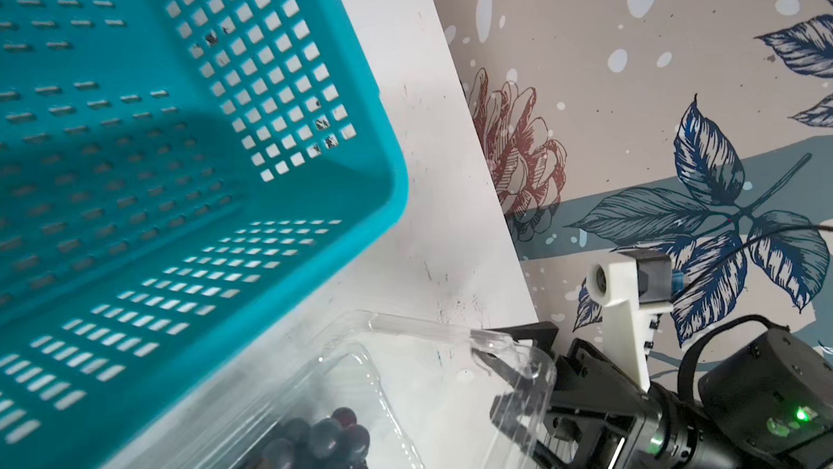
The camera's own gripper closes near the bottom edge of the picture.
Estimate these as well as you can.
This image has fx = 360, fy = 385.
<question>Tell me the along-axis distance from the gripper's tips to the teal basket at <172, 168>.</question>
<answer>14.6 centimetres</answer>
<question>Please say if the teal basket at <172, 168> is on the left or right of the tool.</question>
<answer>left</answer>
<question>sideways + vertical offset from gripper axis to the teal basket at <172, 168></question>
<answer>15.8 centimetres to the left, 4.0 centimetres up</answer>
